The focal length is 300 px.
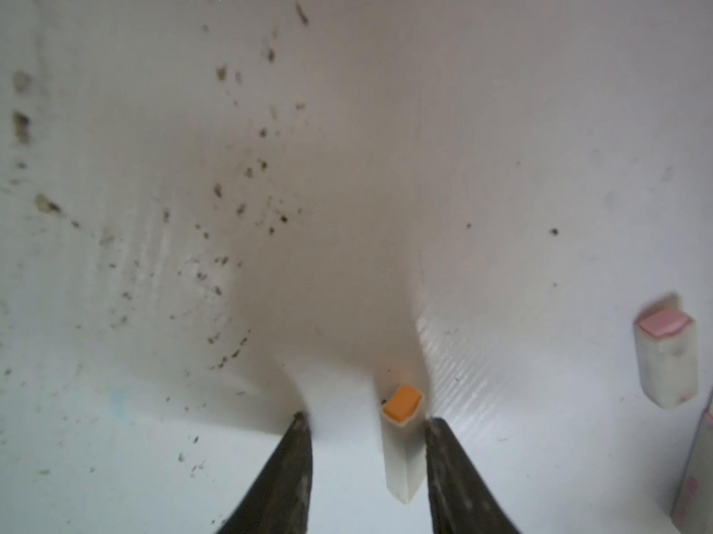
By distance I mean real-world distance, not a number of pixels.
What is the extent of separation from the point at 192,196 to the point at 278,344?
0.135 ft

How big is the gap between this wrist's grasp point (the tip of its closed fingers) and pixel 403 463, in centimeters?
1.6

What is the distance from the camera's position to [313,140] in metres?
0.062

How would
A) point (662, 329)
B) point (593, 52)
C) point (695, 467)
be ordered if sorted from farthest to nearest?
point (695, 467) > point (662, 329) > point (593, 52)

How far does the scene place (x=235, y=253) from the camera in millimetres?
72

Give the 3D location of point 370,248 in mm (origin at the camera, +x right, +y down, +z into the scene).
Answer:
(4, -4, 74)

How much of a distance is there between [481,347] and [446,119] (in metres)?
0.063

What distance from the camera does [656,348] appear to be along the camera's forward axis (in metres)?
0.087

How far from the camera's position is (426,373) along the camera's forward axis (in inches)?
3.71

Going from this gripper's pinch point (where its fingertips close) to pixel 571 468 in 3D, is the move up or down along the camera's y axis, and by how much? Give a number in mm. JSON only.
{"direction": "down", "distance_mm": 30}

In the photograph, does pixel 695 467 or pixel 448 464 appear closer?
pixel 448 464

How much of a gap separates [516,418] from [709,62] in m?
0.106

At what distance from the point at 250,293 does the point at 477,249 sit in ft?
0.193

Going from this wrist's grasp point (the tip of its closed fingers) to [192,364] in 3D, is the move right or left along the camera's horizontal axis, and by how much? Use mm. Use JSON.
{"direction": "left", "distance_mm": 49}

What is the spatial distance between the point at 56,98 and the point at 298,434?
8.7cm

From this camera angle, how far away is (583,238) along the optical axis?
0.076 metres

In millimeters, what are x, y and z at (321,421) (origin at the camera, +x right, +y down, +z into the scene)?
(-11, 48, 99)

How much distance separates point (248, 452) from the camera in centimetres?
10.1

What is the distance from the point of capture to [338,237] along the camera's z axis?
7.2 centimetres

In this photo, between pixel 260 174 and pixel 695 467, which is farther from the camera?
pixel 695 467

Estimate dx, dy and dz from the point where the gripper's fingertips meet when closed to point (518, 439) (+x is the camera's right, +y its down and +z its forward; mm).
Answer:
(59, 12, 17)

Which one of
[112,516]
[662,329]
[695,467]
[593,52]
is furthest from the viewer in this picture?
[695,467]

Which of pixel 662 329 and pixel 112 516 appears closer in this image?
pixel 662 329

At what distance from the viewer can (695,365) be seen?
91 millimetres

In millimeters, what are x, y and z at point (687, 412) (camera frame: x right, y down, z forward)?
(137, 56, 116)

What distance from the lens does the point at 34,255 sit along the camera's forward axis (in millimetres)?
67

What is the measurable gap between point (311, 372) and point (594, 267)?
8.6 centimetres
